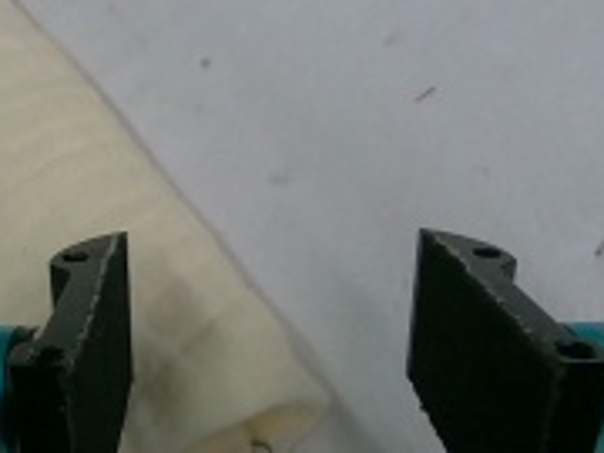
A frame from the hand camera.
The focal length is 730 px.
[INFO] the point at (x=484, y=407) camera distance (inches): 3
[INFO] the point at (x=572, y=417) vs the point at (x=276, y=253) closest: point at (x=572, y=417)
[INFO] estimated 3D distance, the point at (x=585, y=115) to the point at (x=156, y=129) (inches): 3
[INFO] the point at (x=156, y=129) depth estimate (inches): 6
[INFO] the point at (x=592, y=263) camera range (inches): 5
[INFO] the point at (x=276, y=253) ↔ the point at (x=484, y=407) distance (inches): 2
